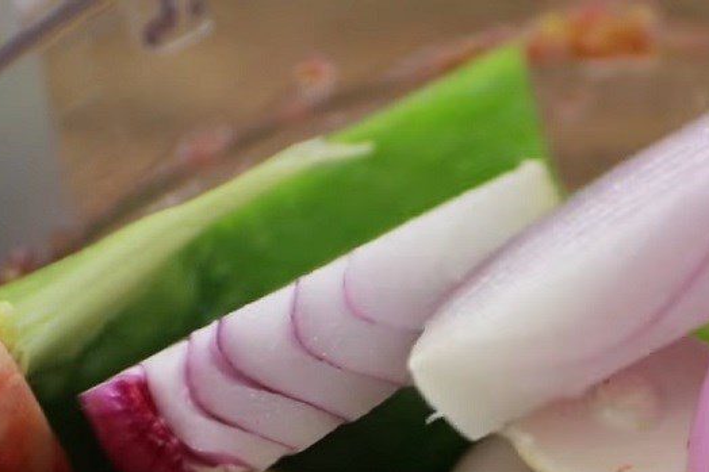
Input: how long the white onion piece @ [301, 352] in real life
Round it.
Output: Approximately 0.06 m.
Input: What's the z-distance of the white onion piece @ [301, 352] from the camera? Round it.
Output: Approximately 0.26 m.
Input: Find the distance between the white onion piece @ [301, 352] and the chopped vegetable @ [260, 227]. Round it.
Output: Approximately 0.03 m.
